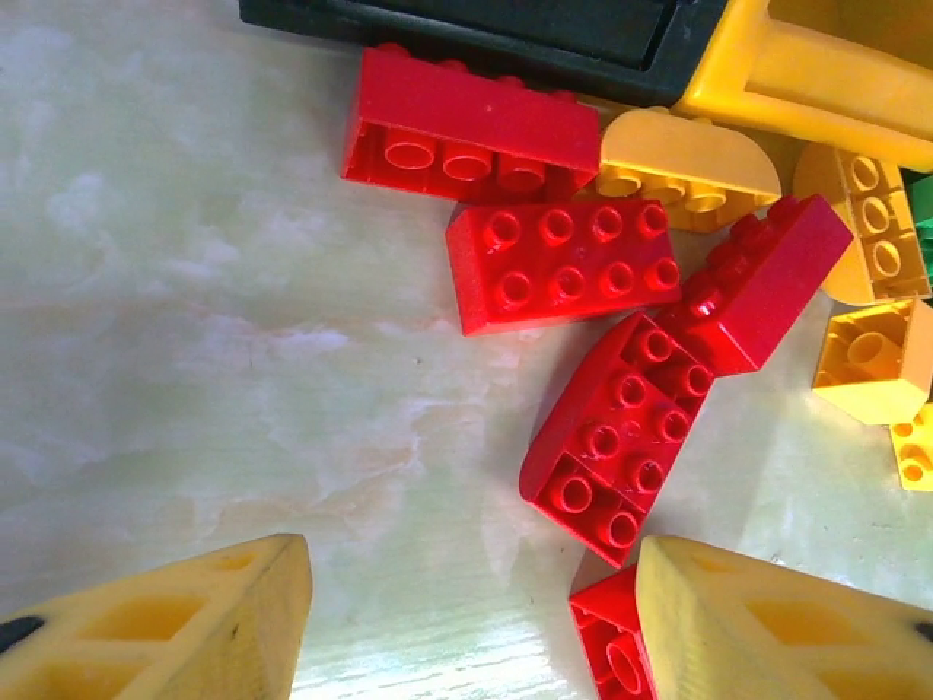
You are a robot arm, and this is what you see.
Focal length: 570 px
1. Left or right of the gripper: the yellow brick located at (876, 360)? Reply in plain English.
Right, no doubt.
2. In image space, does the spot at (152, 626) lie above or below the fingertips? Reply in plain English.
In the image, the spot at (152, 626) is below the fingertips.
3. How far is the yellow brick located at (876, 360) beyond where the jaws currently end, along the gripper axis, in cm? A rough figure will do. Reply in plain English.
Roughly 10 cm ahead of the tips.
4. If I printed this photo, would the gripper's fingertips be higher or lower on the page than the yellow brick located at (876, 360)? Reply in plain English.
The gripper's fingertips are lower in the photo.
